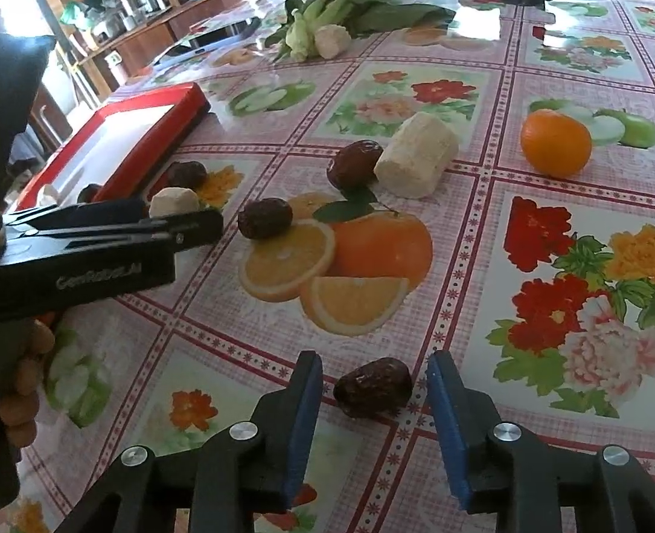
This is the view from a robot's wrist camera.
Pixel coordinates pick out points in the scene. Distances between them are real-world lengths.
### Let me check the distance from the spot at (160, 219) to the spot at (417, 375).
130 millimeters

### the depth at the spot at (364, 345)?
136 millimeters

### The spot at (160, 219) further away than the spot at (417, 375)?
yes

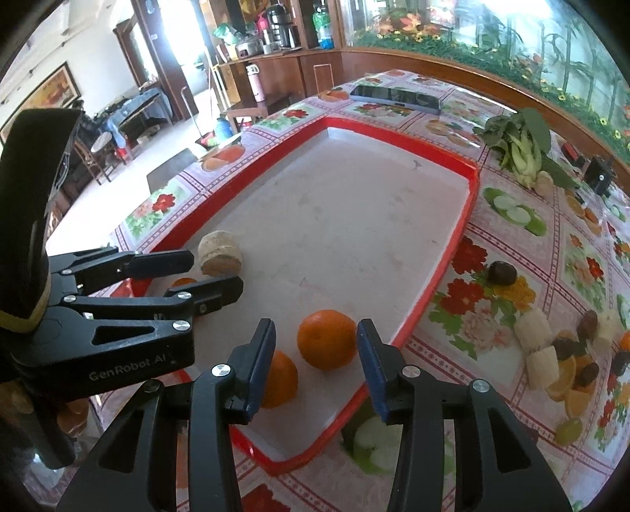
### Let me check the distance from the spot at (386, 200) to the spot at (138, 353).
214 millimeters

### the depth at the spot at (303, 254)?
191 millimeters

### The spot at (138, 353) further away than the spot at (239, 142)?
no

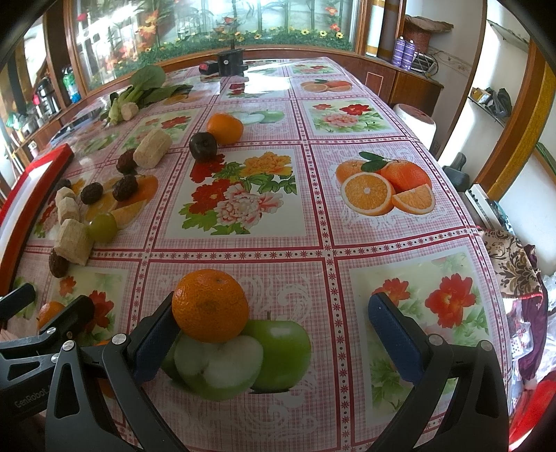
### Let me check the distance from the spot at (228, 152) to the spot at (364, 90).
259 millimeters

### the depth at the spot at (425, 307)?
96 millimeters

### The spot at (315, 322) further away than the spot at (228, 152)?
no

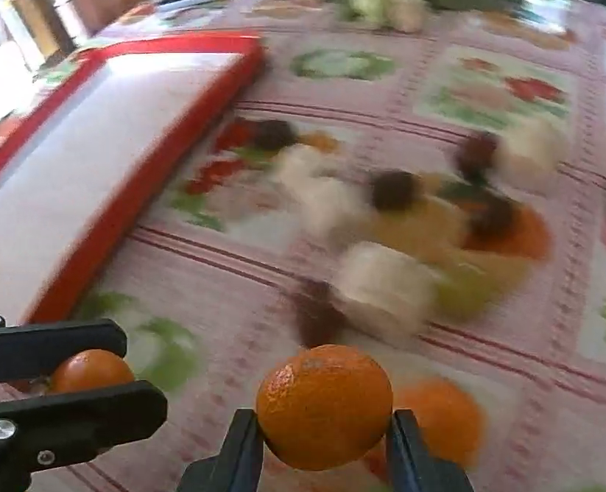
### Let me check the distance from the spot at (520, 24) to the spot at (330, 339).
328 millimeters

### the depth at the spot at (280, 268)?
214 millimeters

### The spot at (520, 24) further away than the spot at (157, 446)?
yes

